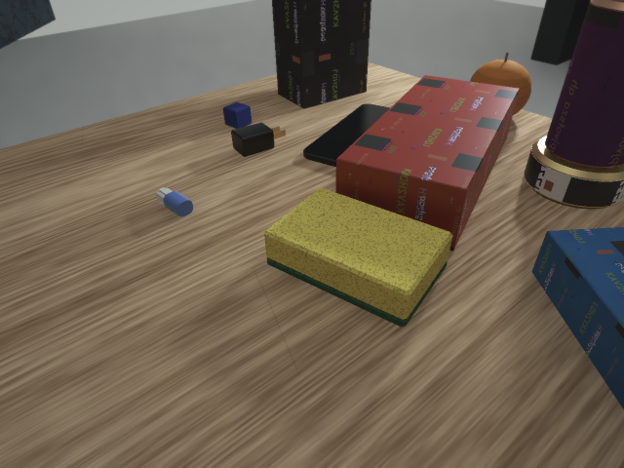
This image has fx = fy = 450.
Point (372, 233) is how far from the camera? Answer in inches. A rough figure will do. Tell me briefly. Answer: Depth: 12 inches.
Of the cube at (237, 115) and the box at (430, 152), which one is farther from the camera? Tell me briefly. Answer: The cube is further away.
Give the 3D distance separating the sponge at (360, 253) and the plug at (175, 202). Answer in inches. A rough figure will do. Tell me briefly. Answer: My estimate is 7 inches.
